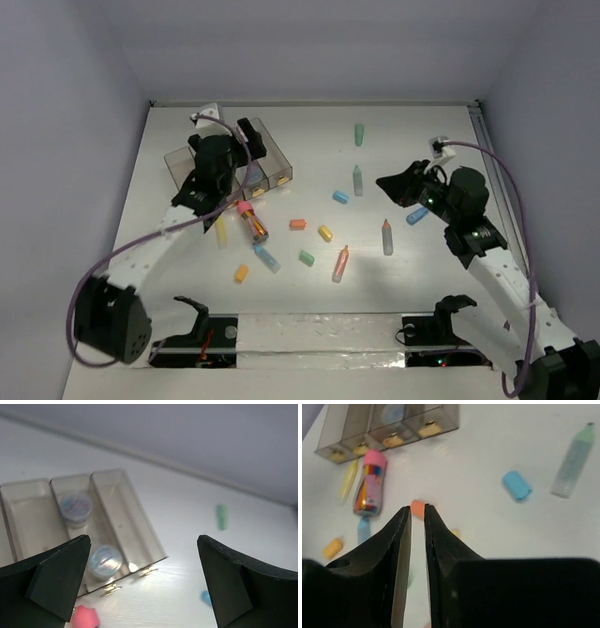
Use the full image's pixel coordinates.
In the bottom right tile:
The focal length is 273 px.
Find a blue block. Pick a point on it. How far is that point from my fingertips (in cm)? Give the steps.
Where the fingertips would meet: pixel (417, 511), depth ~ 14.9 cm
Blue block: pixel (516, 485), depth ~ 35.9 cm
Forward = object depth - fingertip depth = 35.9 - 14.9 = 21.0 cm
Right of the fingertips ~ 12.4 cm
Down from the fingertips ~ -0.8 cm
Distance = sqrt(forward**2 + right**2 + down**2) = sqrt(21.0**2 + 12.4**2 + (-0.8)**2) = 24.4 cm
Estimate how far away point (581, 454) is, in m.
0.335
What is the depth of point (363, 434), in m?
0.510
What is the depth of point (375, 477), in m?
0.498
